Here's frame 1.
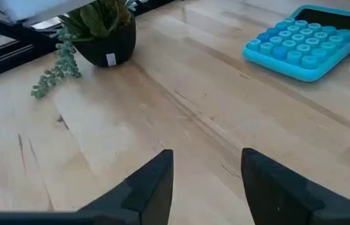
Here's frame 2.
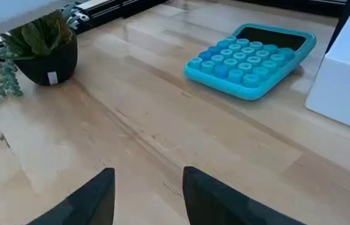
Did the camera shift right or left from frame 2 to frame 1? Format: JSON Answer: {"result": "left"}
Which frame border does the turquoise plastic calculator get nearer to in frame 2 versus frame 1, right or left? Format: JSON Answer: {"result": "left"}
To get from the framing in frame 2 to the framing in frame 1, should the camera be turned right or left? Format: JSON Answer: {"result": "left"}
